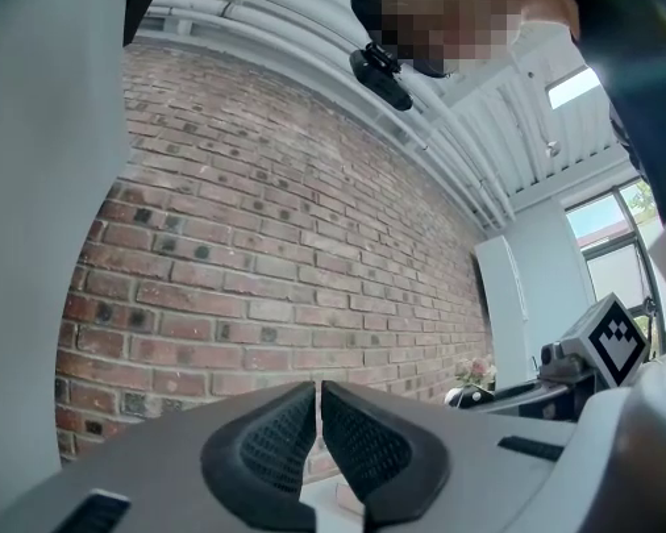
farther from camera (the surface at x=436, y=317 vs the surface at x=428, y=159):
The surface at x=428, y=159.
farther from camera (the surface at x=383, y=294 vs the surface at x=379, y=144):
The surface at x=379, y=144.
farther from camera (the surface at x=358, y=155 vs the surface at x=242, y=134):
The surface at x=358, y=155.
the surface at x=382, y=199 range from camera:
40.9 inches.
